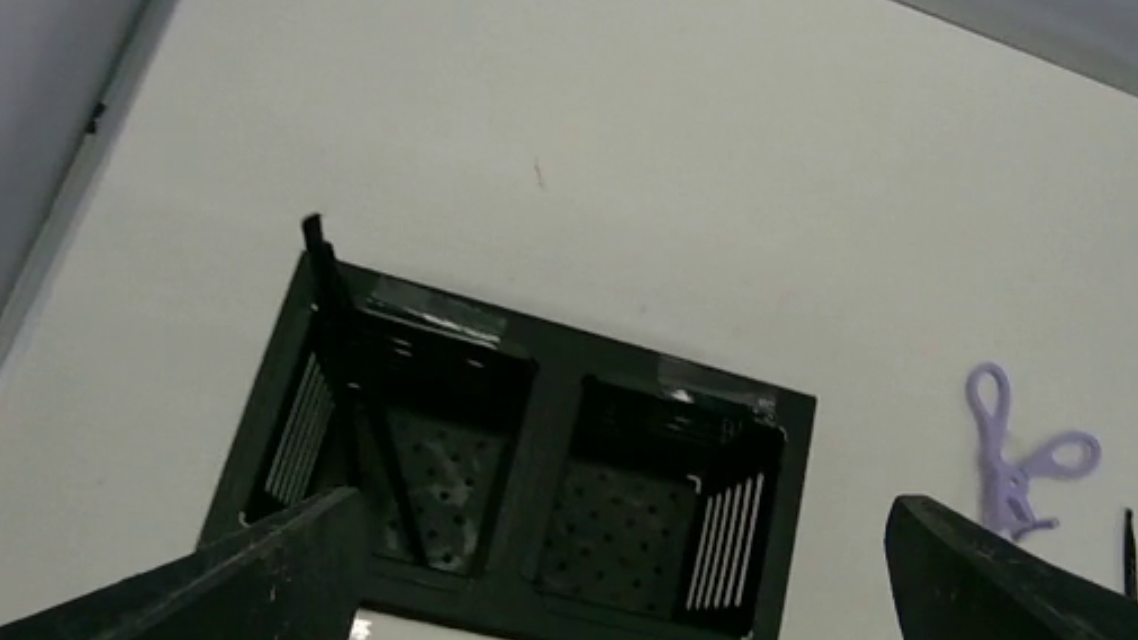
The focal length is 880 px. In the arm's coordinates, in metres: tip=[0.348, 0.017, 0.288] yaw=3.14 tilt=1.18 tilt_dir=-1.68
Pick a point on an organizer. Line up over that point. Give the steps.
Organizer: at (546, 339)
Going straight down, the gripper lands at: (529, 580)
Offset right in the image ≈ 0.002 m
Offset up in the image ≈ 0.081 m
Image right, in the arm's axes = (cos(yaw), sin(yaw)) = (cos(3.14), sin(3.14)) = (-1.000, 0.002)
Image up, in the arm's axes = (-sin(yaw), cos(yaw)) = (-0.002, -1.000)
Move = offset right × image right + offset up × image up = 0.002 × (-1.000, 0.002) + 0.081 × (-0.002, -1.000) = (-0.002, -0.081) m
Goal = tip + move = (0.348, 0.017) + (-0.002, -0.081) = (0.346, -0.064) m
Distance to move = √((-0.002)² + (-0.081)²) = 0.081 m
Lined up already (within 0.02 m)? 0.081 ≥ 0.02, so no
